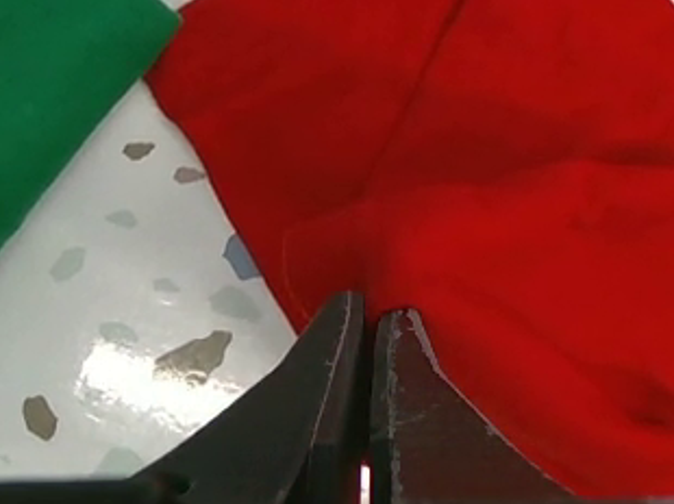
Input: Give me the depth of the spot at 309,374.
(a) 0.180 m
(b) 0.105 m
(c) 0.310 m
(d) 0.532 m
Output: (b)
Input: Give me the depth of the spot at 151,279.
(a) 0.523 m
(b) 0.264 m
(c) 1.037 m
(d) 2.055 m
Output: (b)
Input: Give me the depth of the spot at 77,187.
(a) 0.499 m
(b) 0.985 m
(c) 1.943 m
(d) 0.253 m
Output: (d)
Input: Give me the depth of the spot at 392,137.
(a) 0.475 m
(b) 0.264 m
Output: (b)
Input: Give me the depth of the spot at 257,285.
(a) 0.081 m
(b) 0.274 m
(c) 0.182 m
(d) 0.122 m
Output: (b)
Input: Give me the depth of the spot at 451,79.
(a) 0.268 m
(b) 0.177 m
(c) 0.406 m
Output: (a)
